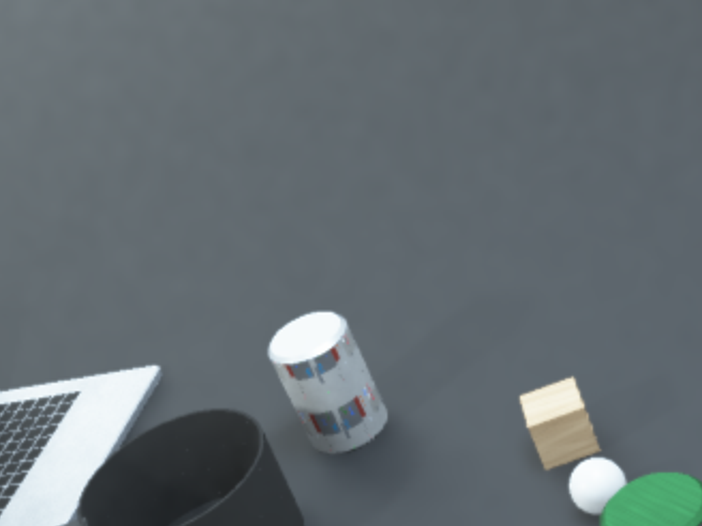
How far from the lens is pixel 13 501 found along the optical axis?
1596mm

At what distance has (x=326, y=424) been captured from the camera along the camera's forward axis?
145.3 cm

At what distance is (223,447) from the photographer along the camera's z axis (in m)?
1.45

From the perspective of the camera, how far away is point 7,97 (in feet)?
9.07

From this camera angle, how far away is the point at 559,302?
5.093 ft

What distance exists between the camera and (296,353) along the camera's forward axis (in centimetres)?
142.7

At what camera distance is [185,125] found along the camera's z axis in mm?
2333

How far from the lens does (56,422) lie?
169.9 cm

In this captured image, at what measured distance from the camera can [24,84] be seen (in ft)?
9.15
